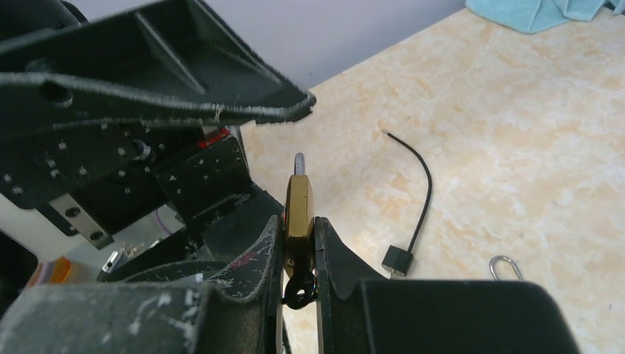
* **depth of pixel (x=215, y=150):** 180 mm
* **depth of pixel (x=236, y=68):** 112 mm
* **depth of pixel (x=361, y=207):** 507 mm
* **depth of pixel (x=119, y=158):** 146 mm
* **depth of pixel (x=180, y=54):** 124 mm
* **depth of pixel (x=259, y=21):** 630 mm
